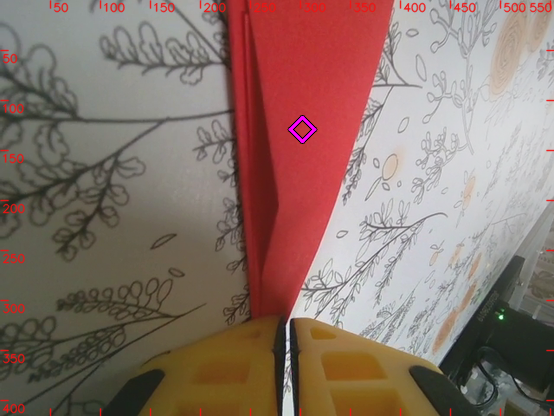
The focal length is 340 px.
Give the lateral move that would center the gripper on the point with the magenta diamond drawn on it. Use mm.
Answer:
3 to the right
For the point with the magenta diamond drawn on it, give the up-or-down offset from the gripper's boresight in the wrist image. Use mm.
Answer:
56 up
